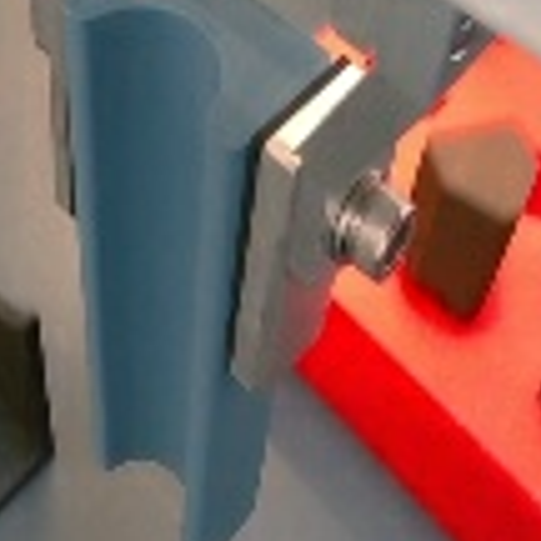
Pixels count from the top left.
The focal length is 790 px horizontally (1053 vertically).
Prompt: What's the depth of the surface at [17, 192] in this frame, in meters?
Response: Approx. 0.423 meters

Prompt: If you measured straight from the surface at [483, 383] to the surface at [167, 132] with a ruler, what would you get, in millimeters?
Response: Approx. 222 millimeters

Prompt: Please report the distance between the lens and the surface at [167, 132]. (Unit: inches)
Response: Approx. 5.6 inches

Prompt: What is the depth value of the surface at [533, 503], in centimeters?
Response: Approx. 30.9 centimeters

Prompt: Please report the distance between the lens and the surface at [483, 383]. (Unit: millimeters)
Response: Approx. 332 millimeters

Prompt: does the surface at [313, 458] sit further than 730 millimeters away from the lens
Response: No

